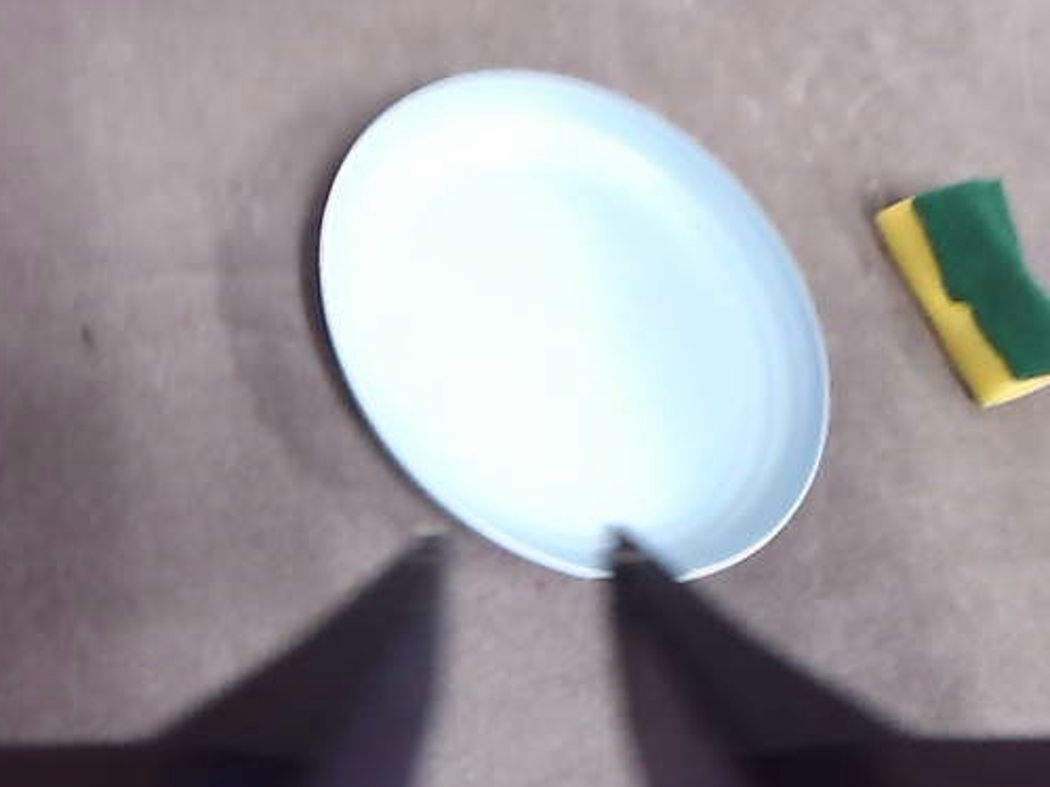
Suppose the robot's fingers can barely span the sponge. Would they span the plate @ [575, 331]?
No.

Suppose the sponge and a cup placed at the exact middle of the image trade positions. Which way does the cup travel, right or left?
Right.

